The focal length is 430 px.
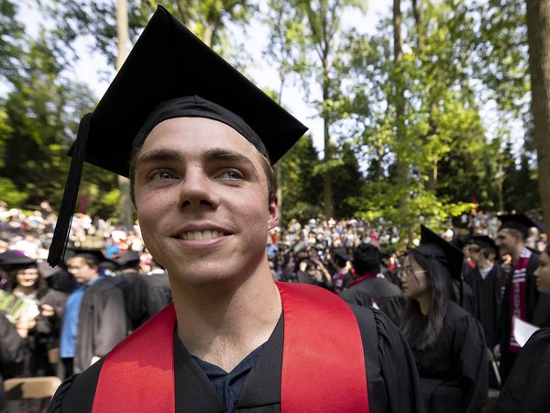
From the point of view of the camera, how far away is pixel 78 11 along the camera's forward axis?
14.0 meters

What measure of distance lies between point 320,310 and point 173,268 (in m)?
0.55

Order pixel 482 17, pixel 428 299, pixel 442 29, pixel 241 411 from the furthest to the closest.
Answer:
1. pixel 442 29
2. pixel 482 17
3. pixel 428 299
4. pixel 241 411

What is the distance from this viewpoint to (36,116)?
1008cm

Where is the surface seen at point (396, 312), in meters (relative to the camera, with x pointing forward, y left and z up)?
(5.27, -1.48, -1.29)

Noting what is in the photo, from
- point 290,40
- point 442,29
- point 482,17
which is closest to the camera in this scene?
point 482,17

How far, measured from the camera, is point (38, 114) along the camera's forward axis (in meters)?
11.0

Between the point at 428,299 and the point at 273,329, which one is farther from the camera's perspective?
the point at 428,299

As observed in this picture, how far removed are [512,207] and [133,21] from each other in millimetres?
32843

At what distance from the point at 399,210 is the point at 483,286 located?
8.25 ft

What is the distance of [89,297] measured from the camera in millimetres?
5036

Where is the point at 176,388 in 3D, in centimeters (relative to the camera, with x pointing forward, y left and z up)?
(128, 29, -54)

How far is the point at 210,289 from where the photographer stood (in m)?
1.26

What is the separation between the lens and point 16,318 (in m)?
4.87

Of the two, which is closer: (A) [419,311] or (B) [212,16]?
(A) [419,311]

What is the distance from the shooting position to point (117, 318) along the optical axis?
509cm

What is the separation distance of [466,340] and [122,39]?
11.7 m

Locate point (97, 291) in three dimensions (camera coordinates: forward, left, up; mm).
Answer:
(5126, 2124, -1015)

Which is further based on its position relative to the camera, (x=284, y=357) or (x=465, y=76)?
(x=465, y=76)

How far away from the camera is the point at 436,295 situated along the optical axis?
11.5ft

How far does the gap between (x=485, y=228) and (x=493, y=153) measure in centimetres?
1397

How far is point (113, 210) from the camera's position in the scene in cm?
4411

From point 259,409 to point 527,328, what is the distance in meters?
2.45
